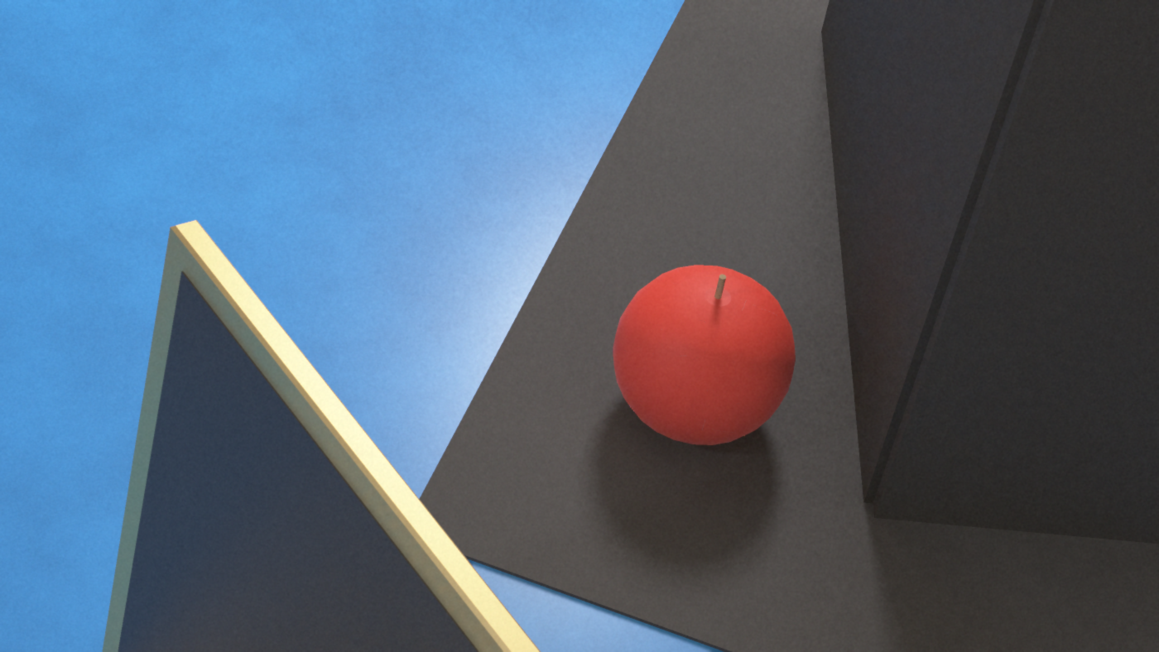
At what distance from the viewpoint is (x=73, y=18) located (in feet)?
3.208

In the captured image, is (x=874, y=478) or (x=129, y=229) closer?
(x=874, y=478)

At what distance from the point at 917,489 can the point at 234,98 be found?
13.04 inches

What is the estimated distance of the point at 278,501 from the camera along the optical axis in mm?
597

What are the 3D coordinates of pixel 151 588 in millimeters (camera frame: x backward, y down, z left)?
(-676, 77, 125)

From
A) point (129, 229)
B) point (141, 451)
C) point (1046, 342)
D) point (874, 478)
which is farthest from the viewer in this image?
point (129, 229)

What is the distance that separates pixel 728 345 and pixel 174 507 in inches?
9.36

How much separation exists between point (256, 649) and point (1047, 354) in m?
0.297

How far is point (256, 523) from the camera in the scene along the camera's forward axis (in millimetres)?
610

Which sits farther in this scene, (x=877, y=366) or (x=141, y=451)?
(x=877, y=366)

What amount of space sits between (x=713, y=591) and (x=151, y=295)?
0.797 ft

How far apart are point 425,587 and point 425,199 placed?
399 mm

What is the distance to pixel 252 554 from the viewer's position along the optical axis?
0.617m

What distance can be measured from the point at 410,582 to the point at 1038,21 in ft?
0.873

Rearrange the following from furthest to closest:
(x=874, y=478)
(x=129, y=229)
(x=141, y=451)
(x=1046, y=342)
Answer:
1. (x=129, y=229)
2. (x=874, y=478)
3. (x=1046, y=342)
4. (x=141, y=451)

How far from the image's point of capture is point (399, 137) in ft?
3.124

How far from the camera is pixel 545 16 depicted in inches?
40.09

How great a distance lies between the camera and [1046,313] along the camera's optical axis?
2.500ft

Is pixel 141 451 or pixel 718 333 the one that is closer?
pixel 141 451

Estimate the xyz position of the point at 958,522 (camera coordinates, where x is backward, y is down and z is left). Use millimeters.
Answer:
(-842, 72, -138)

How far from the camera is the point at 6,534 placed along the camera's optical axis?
0.790 meters

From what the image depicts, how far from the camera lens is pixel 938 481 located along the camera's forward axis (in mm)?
825

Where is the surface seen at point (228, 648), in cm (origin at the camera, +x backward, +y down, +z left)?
(-64.4, 9.0, 9.8)
